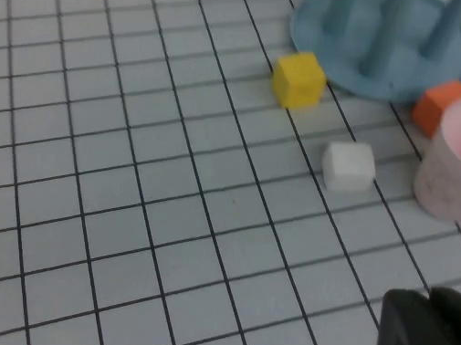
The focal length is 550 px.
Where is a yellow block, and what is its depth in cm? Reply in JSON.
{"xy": [298, 80], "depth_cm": 48.6}
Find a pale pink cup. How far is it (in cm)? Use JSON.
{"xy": [459, 179], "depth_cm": 40.9}
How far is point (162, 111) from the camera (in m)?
0.526
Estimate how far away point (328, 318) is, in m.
0.415
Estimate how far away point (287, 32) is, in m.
0.593
